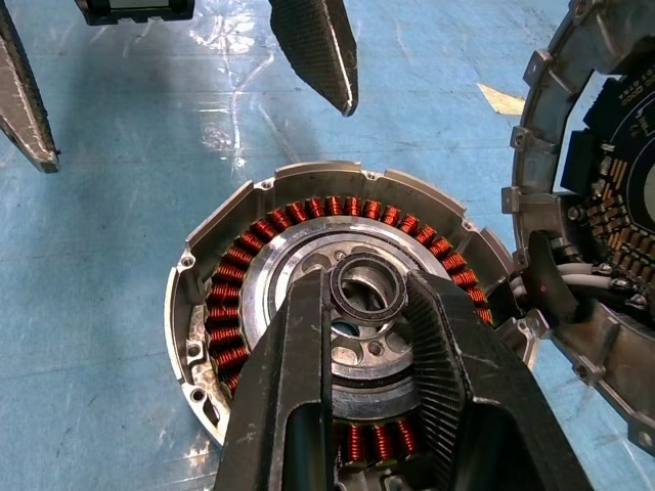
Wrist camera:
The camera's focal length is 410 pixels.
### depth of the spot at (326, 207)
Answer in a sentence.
The spot at (326, 207) appears at a camera distance of 12.6 cm.

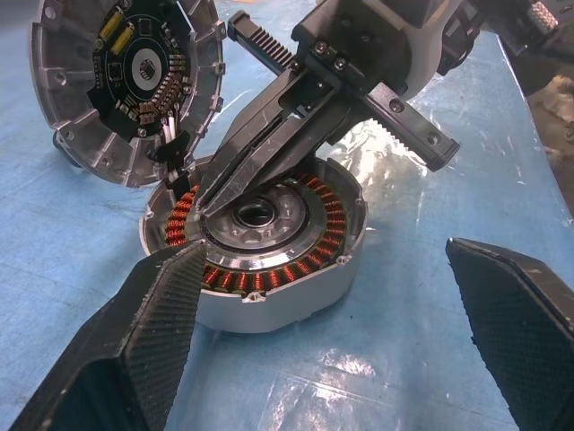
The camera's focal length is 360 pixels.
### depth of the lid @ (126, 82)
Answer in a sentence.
The lid @ (126, 82) appears at a camera distance of 12.2 cm.

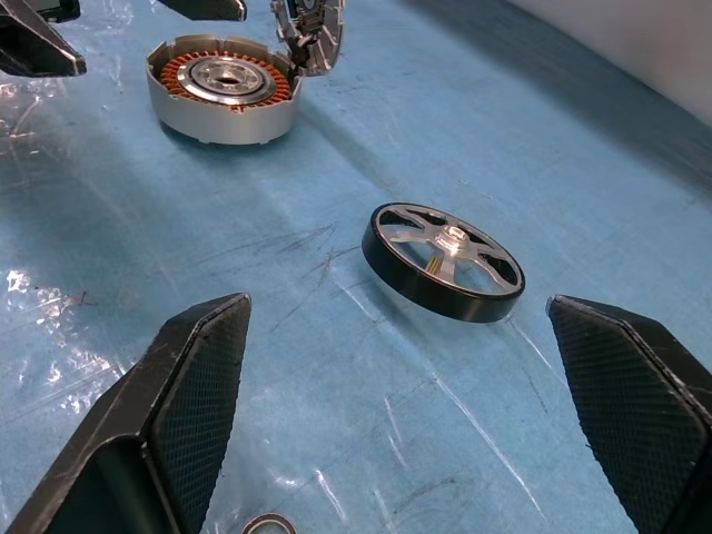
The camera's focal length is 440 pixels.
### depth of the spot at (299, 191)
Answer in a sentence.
The spot at (299, 191) appears at a camera distance of 26.5 cm.

